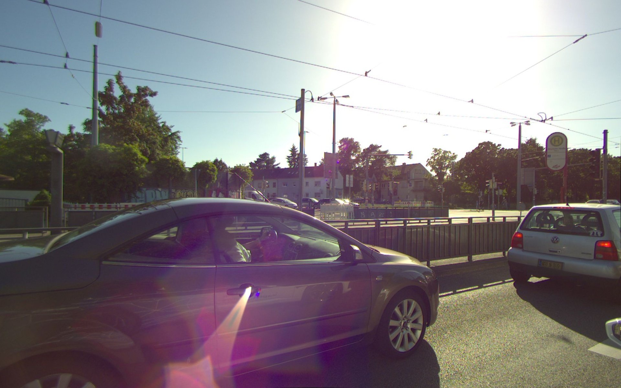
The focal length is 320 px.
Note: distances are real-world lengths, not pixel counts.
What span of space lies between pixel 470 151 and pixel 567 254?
7025 centimetres

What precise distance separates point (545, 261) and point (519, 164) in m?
64.3

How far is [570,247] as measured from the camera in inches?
197

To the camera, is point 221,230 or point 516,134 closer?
point 221,230

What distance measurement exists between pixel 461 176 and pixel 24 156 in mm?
72369

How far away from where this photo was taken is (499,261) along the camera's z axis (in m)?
7.35

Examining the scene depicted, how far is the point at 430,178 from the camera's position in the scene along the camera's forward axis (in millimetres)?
76285

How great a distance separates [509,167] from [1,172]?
2927 inches

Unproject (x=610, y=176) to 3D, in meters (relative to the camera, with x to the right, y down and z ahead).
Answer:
(71.94, -4.70, 76.92)

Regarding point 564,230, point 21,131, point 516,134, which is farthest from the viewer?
point 516,134

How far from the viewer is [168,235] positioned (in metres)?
3.28

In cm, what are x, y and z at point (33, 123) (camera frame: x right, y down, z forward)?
(-3150, -785, 3584)

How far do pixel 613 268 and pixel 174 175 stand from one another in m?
22.8

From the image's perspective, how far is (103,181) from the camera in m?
19.4

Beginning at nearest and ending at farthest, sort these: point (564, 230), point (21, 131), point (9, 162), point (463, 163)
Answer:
point (564, 230), point (9, 162), point (21, 131), point (463, 163)

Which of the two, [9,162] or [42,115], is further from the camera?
[42,115]

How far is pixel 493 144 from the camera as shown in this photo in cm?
7883

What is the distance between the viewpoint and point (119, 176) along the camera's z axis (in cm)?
1997

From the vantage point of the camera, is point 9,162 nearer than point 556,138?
No

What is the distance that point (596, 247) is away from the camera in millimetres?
4785

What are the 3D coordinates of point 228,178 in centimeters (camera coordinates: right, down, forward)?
(-803, -164, 3038)

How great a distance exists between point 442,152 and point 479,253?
71.5 meters

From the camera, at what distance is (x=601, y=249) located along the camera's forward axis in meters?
4.89
